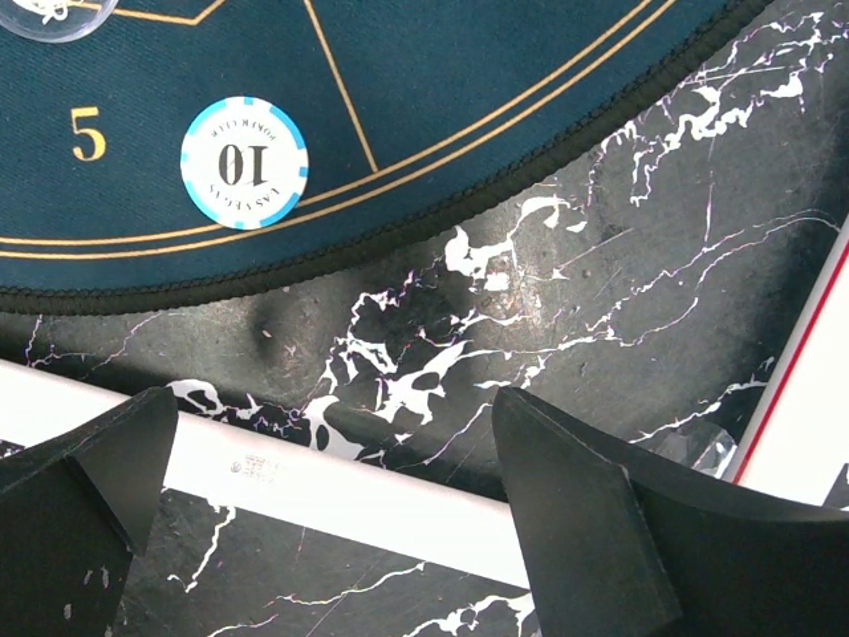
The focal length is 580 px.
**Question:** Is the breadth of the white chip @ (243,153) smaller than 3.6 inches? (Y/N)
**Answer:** Y

